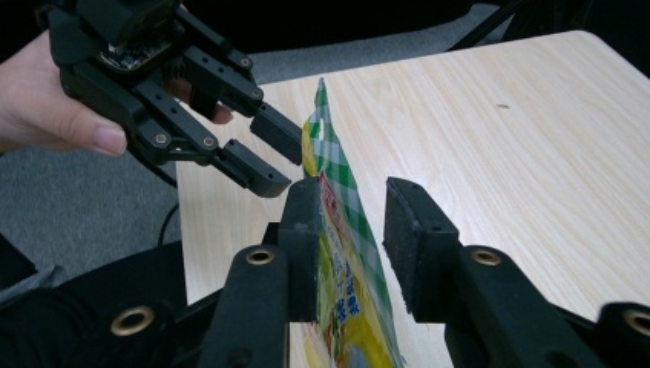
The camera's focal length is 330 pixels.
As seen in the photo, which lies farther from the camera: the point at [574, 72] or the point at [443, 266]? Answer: The point at [574, 72].
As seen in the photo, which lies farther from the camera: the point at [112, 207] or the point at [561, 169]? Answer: The point at [112, 207].
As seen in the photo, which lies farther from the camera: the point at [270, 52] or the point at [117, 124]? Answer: The point at [270, 52].
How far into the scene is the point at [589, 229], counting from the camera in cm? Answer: 31 cm.
